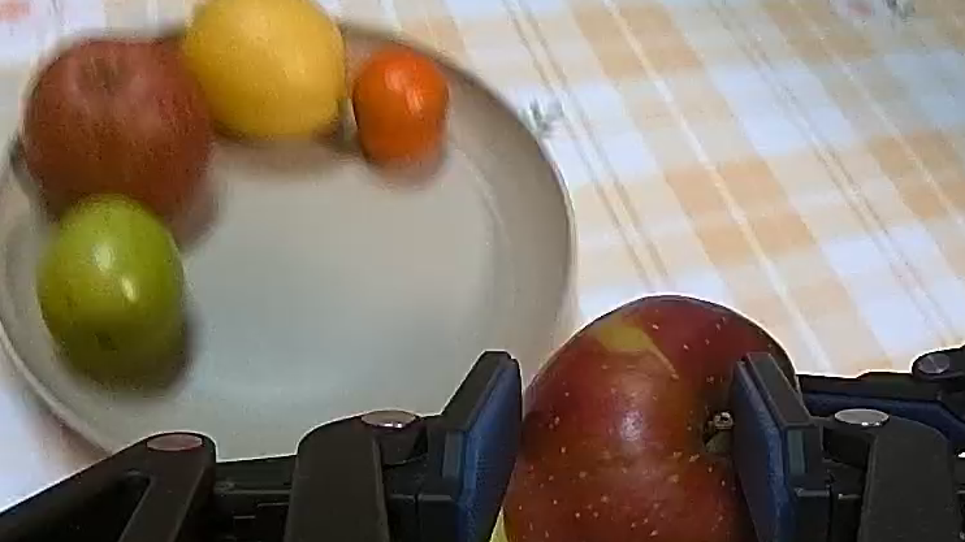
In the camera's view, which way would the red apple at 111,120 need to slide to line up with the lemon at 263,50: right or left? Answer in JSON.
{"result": "right"}
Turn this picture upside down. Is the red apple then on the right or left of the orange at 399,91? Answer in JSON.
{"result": "right"}
